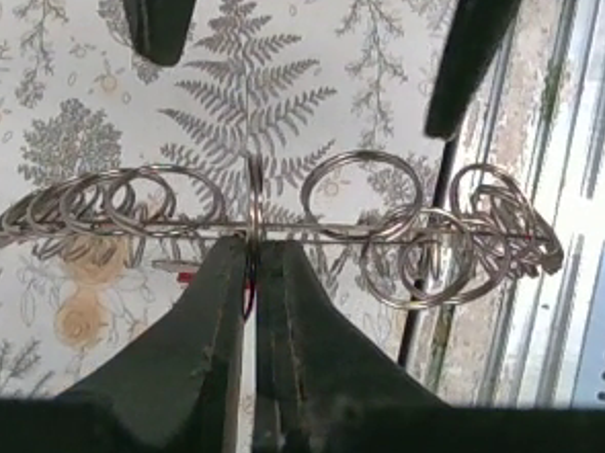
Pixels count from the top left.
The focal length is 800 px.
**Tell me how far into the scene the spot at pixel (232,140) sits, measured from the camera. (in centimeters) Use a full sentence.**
The camera sees the spot at pixel (232,140) at a depth of 45.5 cm.

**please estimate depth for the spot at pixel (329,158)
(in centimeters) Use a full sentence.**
The distance from the camera to the spot at pixel (329,158) is 45.3 cm.

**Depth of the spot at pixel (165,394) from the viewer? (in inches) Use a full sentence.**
From the lens, the spot at pixel (165,394) is about 3.0 in away.

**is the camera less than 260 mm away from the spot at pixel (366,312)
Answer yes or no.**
No.

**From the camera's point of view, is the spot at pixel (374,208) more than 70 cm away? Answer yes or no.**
No.

